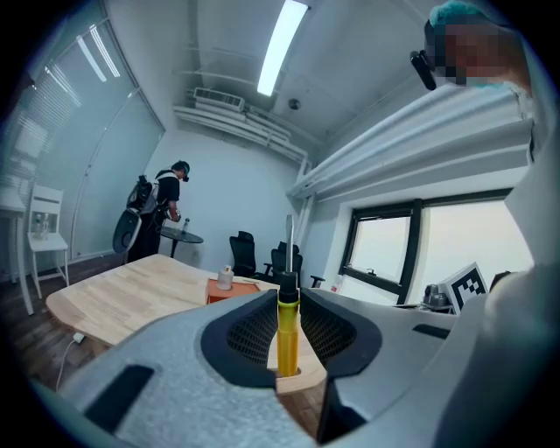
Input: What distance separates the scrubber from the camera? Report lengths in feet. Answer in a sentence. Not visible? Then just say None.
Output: None
